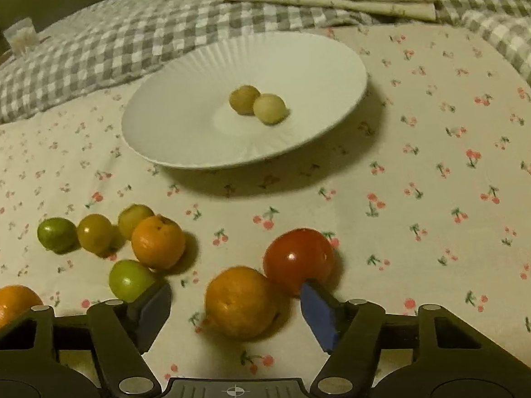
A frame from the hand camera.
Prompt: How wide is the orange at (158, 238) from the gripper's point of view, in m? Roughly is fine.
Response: 0.03 m

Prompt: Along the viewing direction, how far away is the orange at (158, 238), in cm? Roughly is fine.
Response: 20 cm

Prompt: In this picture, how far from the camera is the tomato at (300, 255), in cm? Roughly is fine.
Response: 16 cm

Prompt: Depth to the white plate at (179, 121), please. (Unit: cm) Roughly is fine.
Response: 30 cm

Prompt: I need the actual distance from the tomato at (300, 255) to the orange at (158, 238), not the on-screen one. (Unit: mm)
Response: 88 mm

